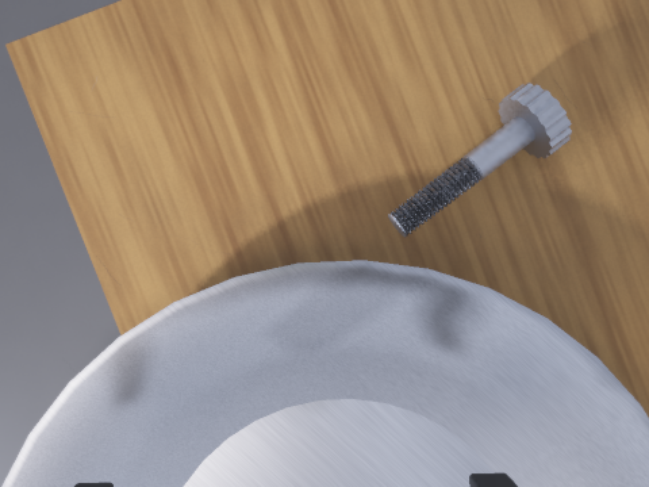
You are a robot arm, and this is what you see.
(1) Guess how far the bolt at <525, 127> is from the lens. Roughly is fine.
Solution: 0.16 m
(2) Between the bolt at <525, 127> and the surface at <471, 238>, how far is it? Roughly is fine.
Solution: 0.04 m
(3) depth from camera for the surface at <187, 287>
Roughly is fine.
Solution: 0.18 m
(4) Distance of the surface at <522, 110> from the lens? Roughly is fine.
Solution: 0.16 m
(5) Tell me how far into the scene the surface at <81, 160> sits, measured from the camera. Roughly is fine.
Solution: 0.17 m
